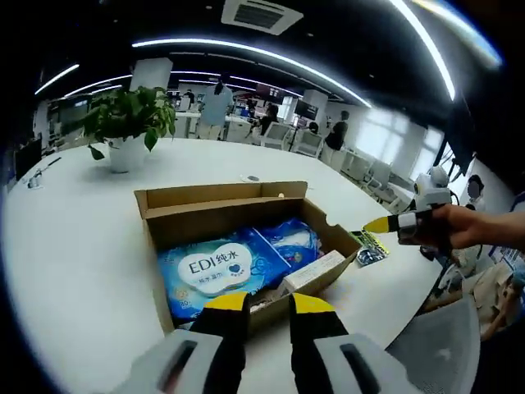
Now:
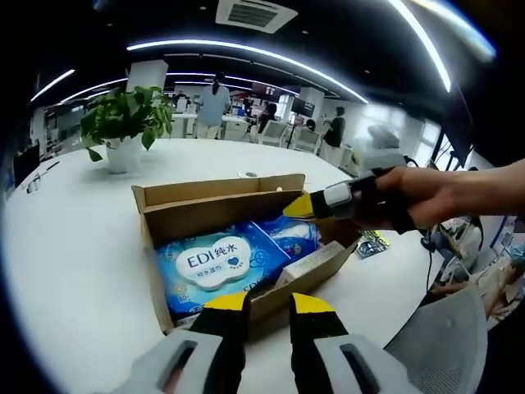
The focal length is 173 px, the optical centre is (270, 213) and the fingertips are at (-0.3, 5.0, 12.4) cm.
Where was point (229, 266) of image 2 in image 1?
[230, 273]
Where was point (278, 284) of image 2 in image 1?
[278, 292]
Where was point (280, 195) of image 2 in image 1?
[281, 203]
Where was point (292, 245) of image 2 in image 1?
[292, 254]
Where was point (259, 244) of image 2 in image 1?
[260, 251]
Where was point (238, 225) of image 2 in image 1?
[239, 232]
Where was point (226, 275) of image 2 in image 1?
[227, 282]
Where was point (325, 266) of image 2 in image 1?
[325, 276]
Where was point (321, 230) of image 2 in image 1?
[322, 238]
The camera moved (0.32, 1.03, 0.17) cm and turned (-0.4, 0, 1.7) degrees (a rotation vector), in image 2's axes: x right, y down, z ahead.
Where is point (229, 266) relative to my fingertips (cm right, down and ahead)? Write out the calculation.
Same point in image 1: (230, 273)
Lens distortion: small
With the camera's turn undone = (230, 273) rotated by (0.4, 0, -1.7) degrees = (232, 273)
Disparity in y = 273 - 266 = 7 px, too small to triangulate
Estimated depth ≈ 21.9 cm
Right of the camera ≈ -5.5 cm
Down from the camera ≈ 7.0 cm
From the fingertips = (right, down, depth) - fingertips = (-5.5, 7.0, 21.9) - (-0.3, 5.0, 12.4) = (-5.2, 2.0, 9.5) cm
Between the fingers? no
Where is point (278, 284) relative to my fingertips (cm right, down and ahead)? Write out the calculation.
Same point in image 1: (278, 292)
Lens distortion: small
With the camera's turn undone = (278, 292) rotated by (0.4, 0, -1.7) degrees = (280, 290)
Disparity in y = 290 - 284 = 6 px, too small to triangulate
Estimated depth ≈ 21.4 cm
Right of the camera ≈ 1.0 cm
Down from the camera ≈ 9.3 cm
From the fingertips = (right, down, depth) - fingertips = (1.0, 9.3, 21.4) - (-0.3, 5.0, 12.4) = (1.3, 4.3, 9.0) cm
Between the fingers? no
